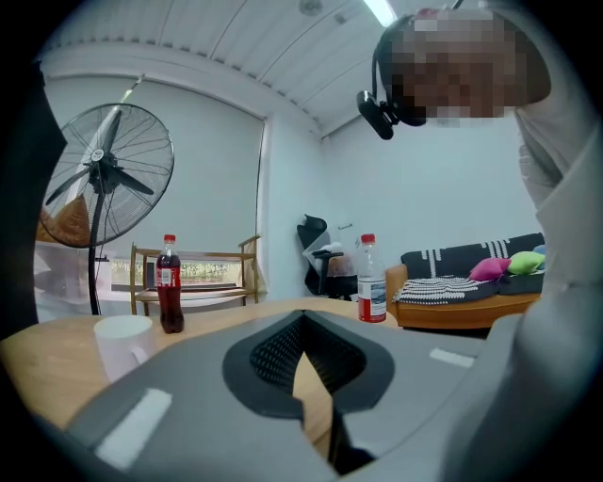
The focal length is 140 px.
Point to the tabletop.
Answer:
(57, 357)

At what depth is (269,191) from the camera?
1.303 meters

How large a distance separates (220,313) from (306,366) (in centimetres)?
34.9

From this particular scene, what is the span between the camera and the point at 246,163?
137.2 centimetres

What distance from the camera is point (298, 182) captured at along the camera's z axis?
1.595m

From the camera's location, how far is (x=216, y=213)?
3.634ft

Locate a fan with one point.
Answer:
[104,178]

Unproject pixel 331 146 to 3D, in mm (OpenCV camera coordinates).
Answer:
(449, -1590, 2085)

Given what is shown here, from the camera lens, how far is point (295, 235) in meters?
1.458

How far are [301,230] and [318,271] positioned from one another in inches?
17.71

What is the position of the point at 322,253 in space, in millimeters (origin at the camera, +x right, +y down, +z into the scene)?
(141, 93, 1073)

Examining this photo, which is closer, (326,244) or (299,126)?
(326,244)

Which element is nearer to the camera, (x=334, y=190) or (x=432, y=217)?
(x=432, y=217)

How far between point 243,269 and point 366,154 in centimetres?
203.3

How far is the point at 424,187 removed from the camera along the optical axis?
118.5 cm

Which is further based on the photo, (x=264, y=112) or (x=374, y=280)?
(x=264, y=112)

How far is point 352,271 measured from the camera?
3.620 ft

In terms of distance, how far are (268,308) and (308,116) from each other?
267.5cm

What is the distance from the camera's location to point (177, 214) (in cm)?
88.2
